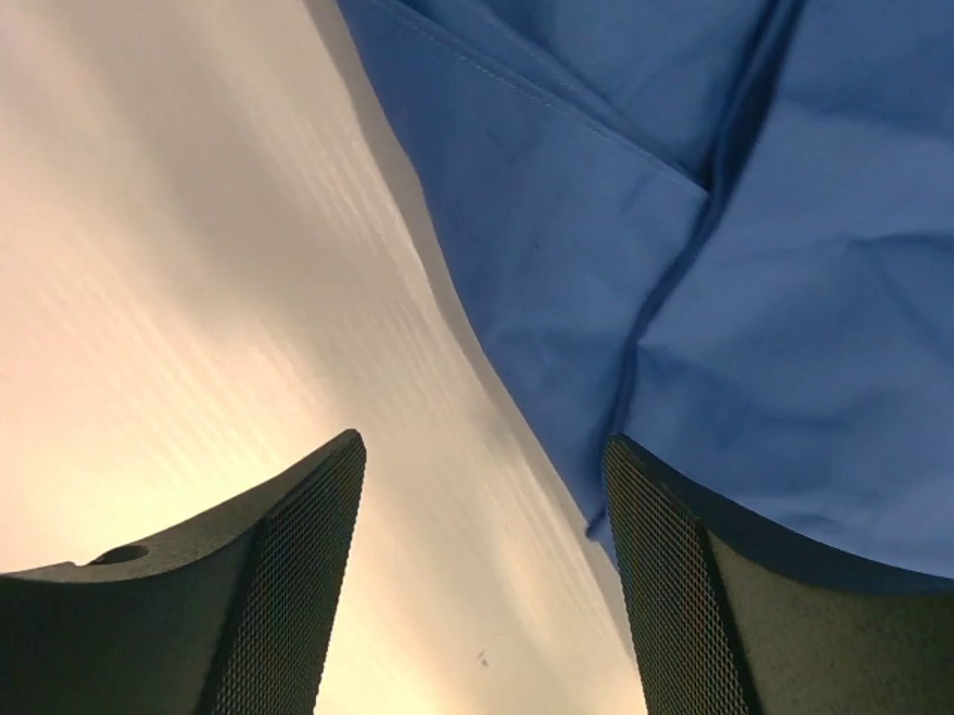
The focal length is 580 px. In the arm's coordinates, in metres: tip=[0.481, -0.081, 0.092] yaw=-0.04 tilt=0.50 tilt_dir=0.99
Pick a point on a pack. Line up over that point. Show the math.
Pack: at (716, 224)
Going straight down, the gripper lands at: (431, 338)
Gap right in the image ≈ 0.095 m
Gap up in the image ≈ 0.041 m
Image right, in the arm's axes = (cos(yaw), sin(yaw)) = (cos(-0.04), sin(-0.04)) = (0.999, -0.040)
Image up, in the arm's axes = (-sin(yaw), cos(yaw)) = (0.040, 0.999)
Move = gap right · image right + gap up · image up = 0.095 · (0.999, -0.040) + 0.041 · (0.040, 0.999) = (0.097, 0.037) m
New position = tip + move = (0.481, -0.081) + (0.097, 0.037) = (0.578, -0.044) m
Length of the move = √(0.097² + 0.037²) = 0.104 m
Lined up before moving (within 0.02 m)? 0.104 ≥ 0.02, so no
